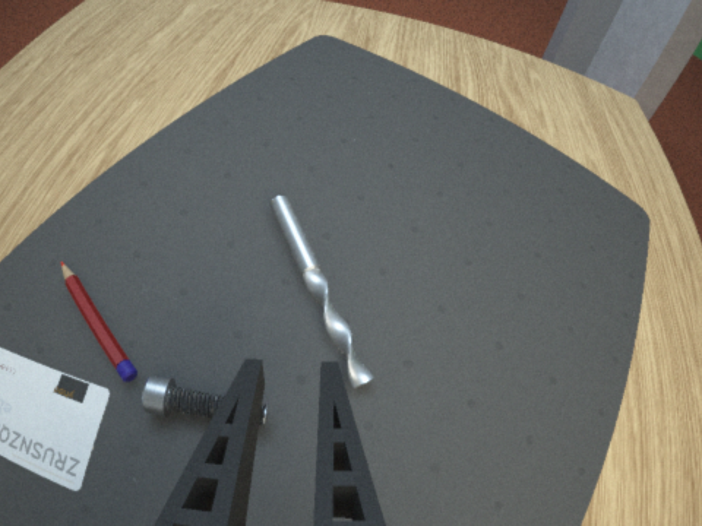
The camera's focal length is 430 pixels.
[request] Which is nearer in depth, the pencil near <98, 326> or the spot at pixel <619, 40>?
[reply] the pencil near <98, 326>
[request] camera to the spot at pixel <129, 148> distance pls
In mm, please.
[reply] 268 millimetres
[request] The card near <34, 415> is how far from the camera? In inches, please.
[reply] 6.3 inches
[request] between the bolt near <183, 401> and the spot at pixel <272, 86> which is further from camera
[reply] the spot at pixel <272, 86>
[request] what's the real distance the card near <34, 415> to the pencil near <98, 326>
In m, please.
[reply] 0.059 metres
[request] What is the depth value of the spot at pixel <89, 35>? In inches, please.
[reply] 13.9 inches
